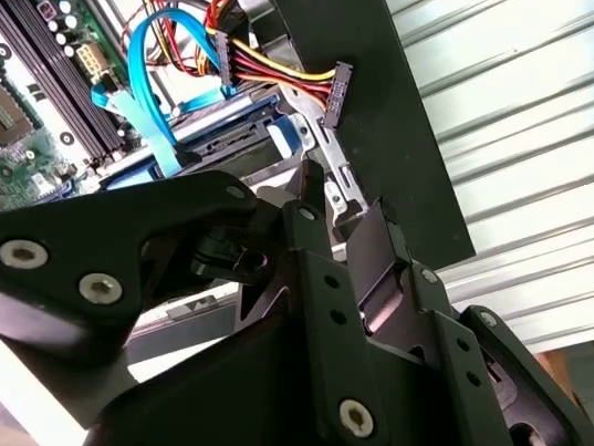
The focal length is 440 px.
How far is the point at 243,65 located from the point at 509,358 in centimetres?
13.7

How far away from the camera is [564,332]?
1.381 ft

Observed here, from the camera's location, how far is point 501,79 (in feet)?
1.050

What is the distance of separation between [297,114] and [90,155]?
0.244m

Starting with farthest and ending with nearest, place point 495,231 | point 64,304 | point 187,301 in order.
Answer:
point 495,231 → point 187,301 → point 64,304

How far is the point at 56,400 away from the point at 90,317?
0.039 feet

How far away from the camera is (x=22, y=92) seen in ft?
1.161

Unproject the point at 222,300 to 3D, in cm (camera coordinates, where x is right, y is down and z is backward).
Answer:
(-3.9, 4.1, -23.3)

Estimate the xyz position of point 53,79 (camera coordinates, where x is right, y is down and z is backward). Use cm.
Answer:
(-18.5, -10.9, -33.8)

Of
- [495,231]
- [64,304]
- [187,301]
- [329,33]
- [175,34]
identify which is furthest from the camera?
[495,231]

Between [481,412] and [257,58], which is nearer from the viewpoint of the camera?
[481,412]

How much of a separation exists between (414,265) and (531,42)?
0.265m

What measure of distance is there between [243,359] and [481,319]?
0.072m

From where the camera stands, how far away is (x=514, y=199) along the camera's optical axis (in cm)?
36.4

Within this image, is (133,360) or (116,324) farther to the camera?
(133,360)

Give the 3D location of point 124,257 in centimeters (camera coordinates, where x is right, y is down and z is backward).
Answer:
(-3.0, 0.6, -7.7)

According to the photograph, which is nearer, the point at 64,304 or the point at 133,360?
the point at 64,304

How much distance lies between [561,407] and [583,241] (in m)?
0.343

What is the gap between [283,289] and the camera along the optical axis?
0.096 m

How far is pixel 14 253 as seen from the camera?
0.226 ft

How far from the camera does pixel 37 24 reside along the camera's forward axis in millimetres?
320

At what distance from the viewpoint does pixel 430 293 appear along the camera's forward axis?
11.4 cm

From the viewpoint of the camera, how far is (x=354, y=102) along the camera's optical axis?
17.0 cm
